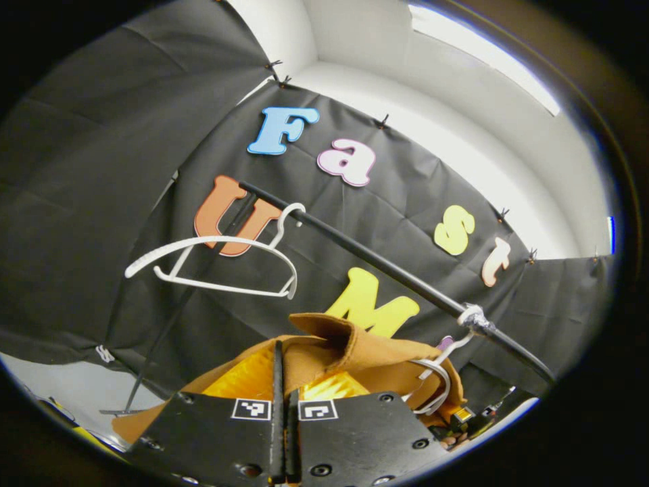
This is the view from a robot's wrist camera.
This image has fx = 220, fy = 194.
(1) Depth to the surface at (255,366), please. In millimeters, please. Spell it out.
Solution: Ninety-three millimetres.
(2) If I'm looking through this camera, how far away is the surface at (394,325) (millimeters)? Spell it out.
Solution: Seven hundred fifty millimetres.
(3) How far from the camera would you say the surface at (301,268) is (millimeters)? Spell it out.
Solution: Seven hundred fifty-three millimetres.
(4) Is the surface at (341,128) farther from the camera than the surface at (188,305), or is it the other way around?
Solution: The surface at (341,128).
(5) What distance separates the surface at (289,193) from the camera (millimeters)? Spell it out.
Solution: Eight hundred two millimetres.
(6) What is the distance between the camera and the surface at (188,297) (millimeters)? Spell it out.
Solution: Three hundred fifty-five millimetres.
